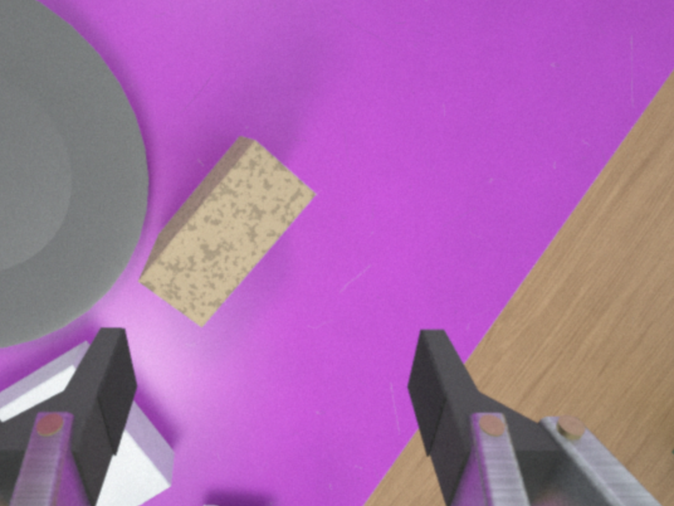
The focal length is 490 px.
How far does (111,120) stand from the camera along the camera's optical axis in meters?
0.261

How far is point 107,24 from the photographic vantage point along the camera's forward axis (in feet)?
0.852

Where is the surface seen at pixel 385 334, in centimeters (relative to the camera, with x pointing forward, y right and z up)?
(35.2, 3.3, -5.7)

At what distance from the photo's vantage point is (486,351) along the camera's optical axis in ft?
4.961

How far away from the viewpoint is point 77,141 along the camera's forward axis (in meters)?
0.263

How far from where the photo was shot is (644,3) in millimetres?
340

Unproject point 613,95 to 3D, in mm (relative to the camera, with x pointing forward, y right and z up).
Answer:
(350, 182, 105)

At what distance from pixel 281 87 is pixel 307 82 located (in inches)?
0.65

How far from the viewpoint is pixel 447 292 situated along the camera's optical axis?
35.6cm

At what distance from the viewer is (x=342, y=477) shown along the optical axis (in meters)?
0.374

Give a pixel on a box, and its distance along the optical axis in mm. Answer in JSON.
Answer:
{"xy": [224, 230], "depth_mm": 207}

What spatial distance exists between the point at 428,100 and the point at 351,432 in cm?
23.8

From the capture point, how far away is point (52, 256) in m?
0.275
